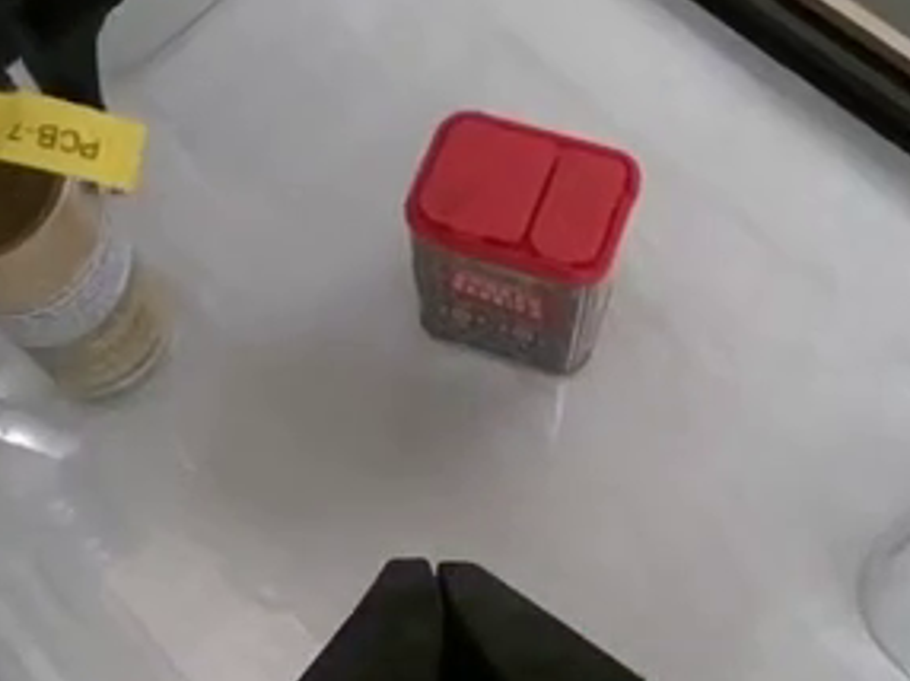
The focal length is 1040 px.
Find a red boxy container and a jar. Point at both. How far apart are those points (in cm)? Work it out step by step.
Red boxy container: at (523, 240), depth ≈ 31.3 cm
Jar: at (65, 297), depth ≈ 33.1 cm
Difference in the image plane ≈ 14.5 cm
Depth difference = 33.1 − 31.3 = 1.8 cm
Straight-line distance = √(difference in the image plane² + depth difference²) = √(14.5² + 1.8²) = 14.6 cm
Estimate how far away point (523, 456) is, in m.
0.375
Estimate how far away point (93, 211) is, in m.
0.328
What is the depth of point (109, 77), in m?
0.455
